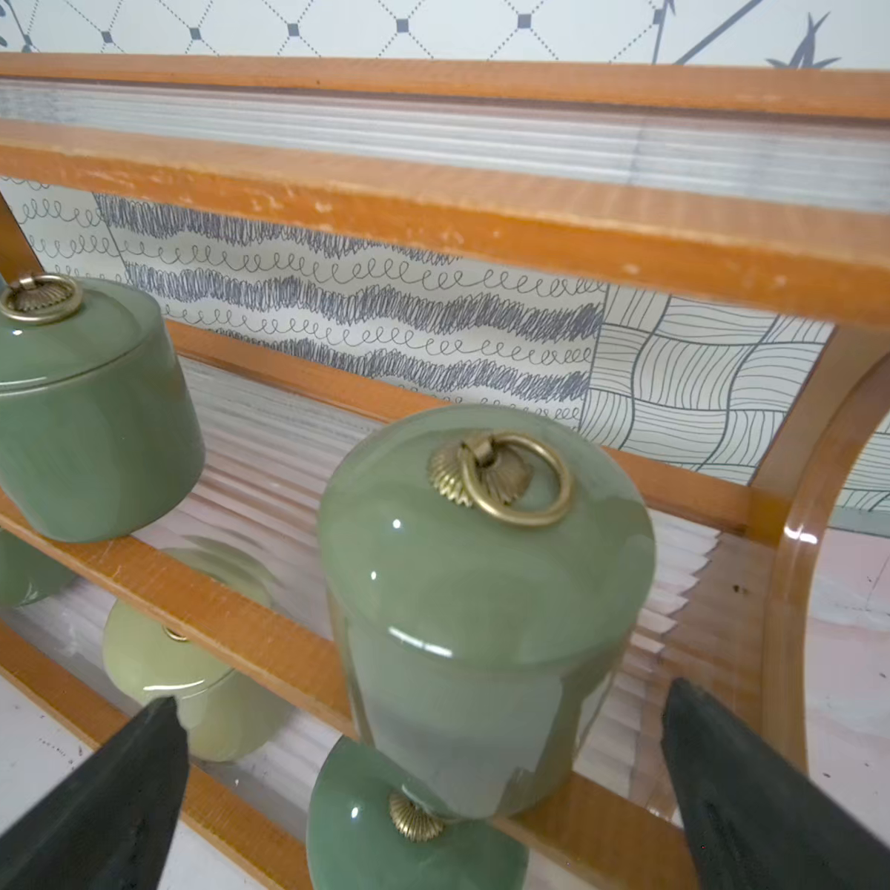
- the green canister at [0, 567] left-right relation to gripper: left
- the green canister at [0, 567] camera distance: 31.9 centimeters
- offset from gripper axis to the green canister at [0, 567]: left 27.2 centimeters, then down 12.5 centimeters
